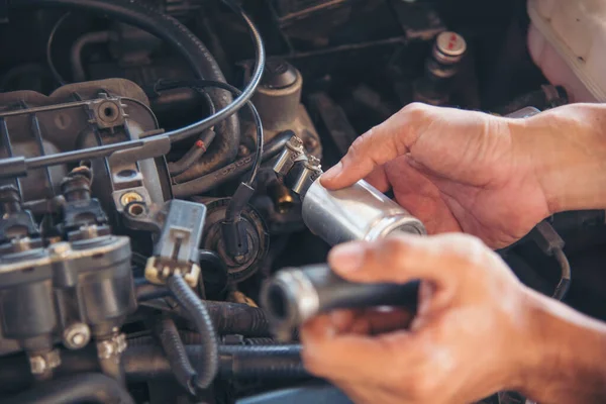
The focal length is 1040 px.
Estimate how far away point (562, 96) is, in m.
1.040
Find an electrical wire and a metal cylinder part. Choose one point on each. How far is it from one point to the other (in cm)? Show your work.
Electrical wire: at (236, 93), depth ~ 90.6 cm
Metal cylinder part: at (355, 214), depth ~ 81.3 cm
Offset in the image plane ~ 14.3 cm
Depth offset = 90.6 - 81.3 = 9.3 cm
Distance = sqrt(offset in the image plane**2 + depth offset**2) = sqrt(14.3**2 + 9.3**2) = 17.1 cm
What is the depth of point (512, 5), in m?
1.135
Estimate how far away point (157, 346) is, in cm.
78.0
